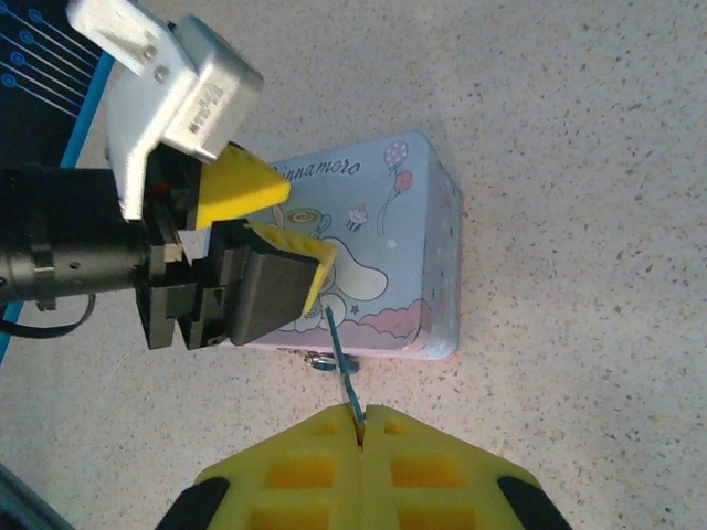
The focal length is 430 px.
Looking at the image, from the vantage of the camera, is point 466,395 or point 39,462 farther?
point 39,462

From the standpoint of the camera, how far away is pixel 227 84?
159 mm

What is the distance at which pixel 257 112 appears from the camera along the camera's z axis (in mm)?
455

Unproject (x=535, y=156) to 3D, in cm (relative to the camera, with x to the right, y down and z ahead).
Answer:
(12.1, -7.6, 28.9)

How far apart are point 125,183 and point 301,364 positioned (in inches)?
8.19

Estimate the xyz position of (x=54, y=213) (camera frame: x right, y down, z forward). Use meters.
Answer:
(-0.119, -0.022, 0.170)

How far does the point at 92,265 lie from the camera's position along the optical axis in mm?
179

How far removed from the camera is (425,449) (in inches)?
2.84

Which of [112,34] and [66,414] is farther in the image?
[66,414]

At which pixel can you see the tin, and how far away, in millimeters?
[425, 236], 231 millimeters

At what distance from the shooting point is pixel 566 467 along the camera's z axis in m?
0.23

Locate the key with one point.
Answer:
[334,339]

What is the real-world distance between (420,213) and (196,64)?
0.13 meters

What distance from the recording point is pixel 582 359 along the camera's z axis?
0.799 feet

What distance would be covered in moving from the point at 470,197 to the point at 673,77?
13.7 cm

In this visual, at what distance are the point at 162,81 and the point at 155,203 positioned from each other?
5.4cm

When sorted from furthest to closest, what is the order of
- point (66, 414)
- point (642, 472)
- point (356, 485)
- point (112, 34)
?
1. point (66, 414)
2. point (642, 472)
3. point (112, 34)
4. point (356, 485)

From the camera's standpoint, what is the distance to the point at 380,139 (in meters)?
0.26

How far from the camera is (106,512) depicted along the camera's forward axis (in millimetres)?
406
